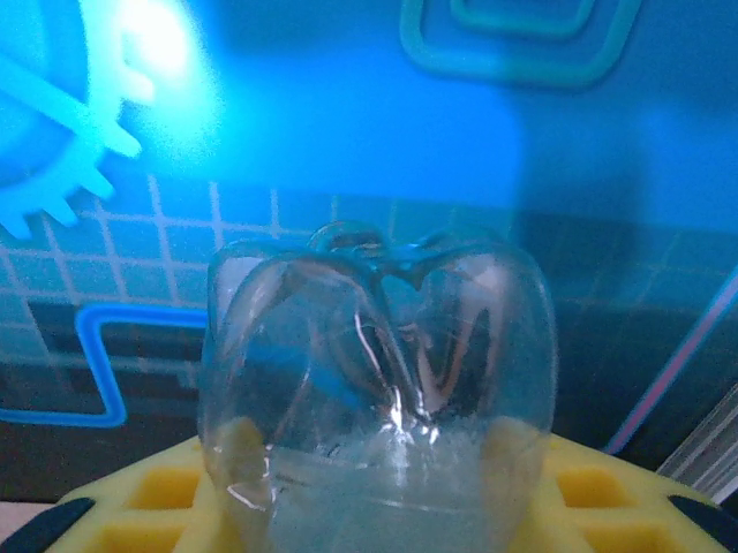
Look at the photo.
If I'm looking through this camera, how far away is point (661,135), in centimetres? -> Roughly 25.4 cm.
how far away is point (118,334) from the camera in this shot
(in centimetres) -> Roughly 35.2 cm.
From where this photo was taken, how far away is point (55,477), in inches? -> Roughly 18.4 in.
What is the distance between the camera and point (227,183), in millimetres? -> Roughly 277 mm.
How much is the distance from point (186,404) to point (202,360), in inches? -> Roughly 2.4 in.
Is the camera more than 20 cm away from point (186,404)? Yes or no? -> Yes.
